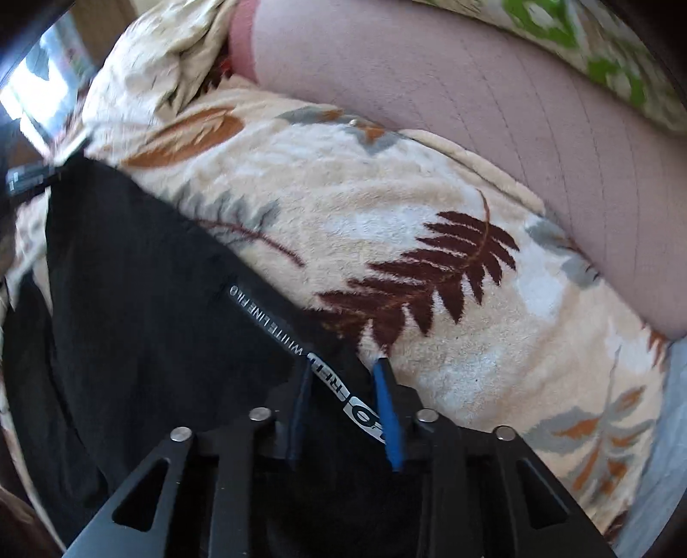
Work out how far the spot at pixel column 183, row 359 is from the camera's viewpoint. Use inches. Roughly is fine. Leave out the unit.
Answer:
5
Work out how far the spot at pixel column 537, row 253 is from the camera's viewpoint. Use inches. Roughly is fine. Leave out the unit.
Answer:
6
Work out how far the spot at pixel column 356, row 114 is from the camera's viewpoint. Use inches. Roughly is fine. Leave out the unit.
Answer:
8
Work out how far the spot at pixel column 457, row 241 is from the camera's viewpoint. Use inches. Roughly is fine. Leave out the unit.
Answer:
6
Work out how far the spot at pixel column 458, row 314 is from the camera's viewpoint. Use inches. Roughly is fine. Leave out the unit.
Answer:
5
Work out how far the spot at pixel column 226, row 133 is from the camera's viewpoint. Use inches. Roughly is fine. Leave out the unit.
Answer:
8
